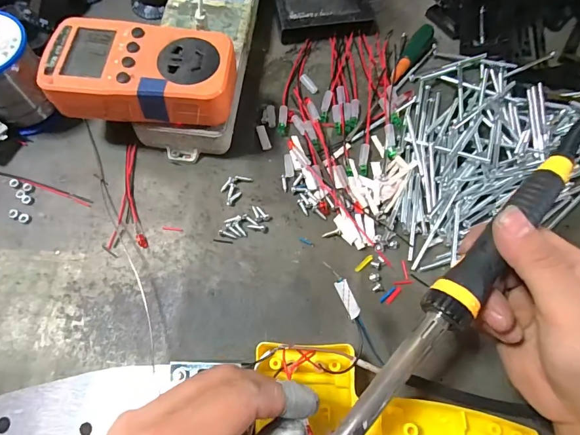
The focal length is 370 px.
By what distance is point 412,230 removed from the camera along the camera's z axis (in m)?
0.279

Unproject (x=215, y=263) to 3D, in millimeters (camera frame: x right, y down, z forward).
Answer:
(-55, 33, 263)

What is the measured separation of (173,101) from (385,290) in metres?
0.197

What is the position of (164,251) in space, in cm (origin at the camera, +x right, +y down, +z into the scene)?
(-9.3, 2.6, 26.4)

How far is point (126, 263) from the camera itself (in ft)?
0.855

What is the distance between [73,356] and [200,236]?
115 millimetres

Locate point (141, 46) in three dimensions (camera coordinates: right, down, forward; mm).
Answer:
(-103, -117, 253)

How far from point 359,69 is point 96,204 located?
0.256 meters

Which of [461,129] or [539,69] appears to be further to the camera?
[539,69]

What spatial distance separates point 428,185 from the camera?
0.292 meters

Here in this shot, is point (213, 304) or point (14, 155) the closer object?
point (213, 304)

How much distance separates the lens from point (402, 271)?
269 millimetres

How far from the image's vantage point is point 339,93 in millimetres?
330

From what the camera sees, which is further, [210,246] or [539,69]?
[539,69]

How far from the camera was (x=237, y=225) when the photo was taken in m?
0.273

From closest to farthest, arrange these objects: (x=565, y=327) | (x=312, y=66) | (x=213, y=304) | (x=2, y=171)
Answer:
(x=565, y=327) → (x=213, y=304) → (x=2, y=171) → (x=312, y=66)

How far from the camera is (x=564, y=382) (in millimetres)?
173

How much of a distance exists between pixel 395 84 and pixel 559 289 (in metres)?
0.221

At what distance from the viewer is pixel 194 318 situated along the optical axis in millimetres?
246

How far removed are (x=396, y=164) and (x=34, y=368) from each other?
299 millimetres

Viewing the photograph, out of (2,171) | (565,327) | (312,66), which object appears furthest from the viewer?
(312,66)

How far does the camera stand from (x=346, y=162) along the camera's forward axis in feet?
0.991

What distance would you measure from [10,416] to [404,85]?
38.2 cm
